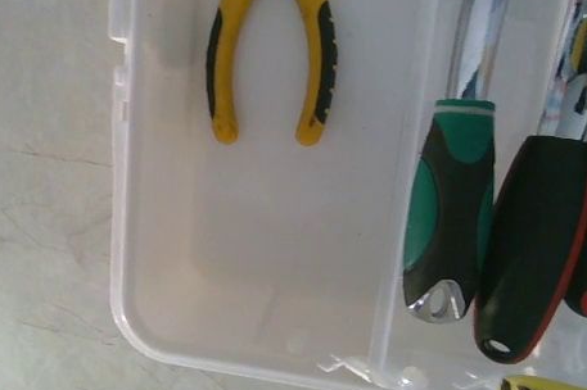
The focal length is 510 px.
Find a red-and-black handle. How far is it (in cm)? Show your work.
Pixel: (542, 207)
Endpoints: (509, 363), (558, 137)
Span in pixels = sqrt((558 - 509)^2 + (363 - 137)^2) = 231 px
True span: about 6.5 cm
Distance = focal length * true span / span in pixels = 510 * 6.5 / 231 = 14.4 cm
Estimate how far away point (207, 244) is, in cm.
25.4
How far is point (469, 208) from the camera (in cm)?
14.1
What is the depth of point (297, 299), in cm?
25.0
